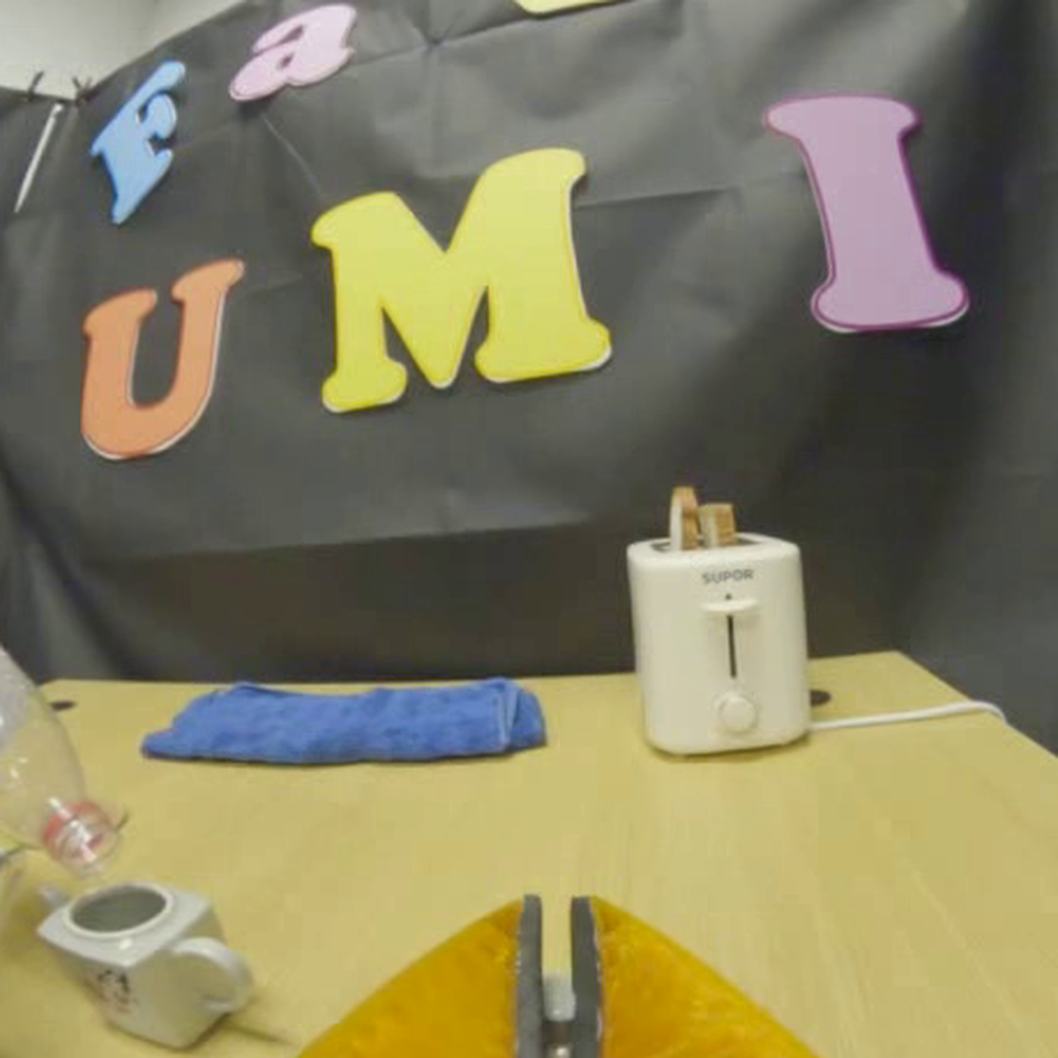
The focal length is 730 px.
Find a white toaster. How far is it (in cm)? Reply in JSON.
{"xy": [720, 639], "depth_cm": 48.4}
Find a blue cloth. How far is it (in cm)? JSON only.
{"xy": [351, 722], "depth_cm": 59.1}
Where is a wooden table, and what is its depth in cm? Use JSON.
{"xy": [927, 888], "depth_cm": 27.4}
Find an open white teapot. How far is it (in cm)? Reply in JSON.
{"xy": [144, 957], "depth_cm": 17.8}
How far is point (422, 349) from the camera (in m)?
0.764
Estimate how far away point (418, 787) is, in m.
0.482
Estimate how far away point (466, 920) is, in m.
0.300
